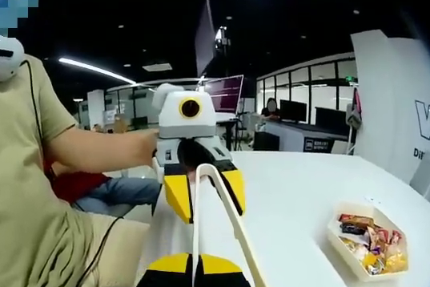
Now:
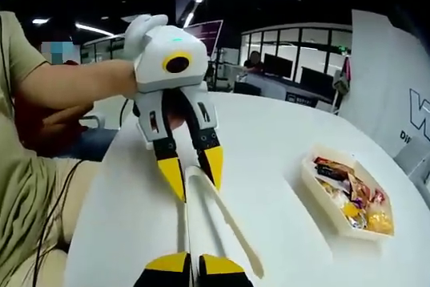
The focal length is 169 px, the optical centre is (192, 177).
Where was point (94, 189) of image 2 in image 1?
[145, 258]
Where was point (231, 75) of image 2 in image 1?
[249, 124]
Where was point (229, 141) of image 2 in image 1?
[263, 208]
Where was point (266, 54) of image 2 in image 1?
[281, 100]
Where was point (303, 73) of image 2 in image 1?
[317, 113]
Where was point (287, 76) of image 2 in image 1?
[303, 120]
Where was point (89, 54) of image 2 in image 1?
[112, 100]
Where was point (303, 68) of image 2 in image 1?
[317, 108]
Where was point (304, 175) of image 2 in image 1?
[331, 237]
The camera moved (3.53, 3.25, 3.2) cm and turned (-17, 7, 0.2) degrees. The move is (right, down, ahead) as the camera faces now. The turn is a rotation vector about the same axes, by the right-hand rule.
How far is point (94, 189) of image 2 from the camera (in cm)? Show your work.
In image 1: (145, 258)
Lens distortion: too large to triangulate
Estimated depth ≈ 19.5 cm
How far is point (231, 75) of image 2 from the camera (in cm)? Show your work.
In image 1: (249, 124)
Lens distortion: too large to triangulate
Estimated depth ≈ 367.7 cm
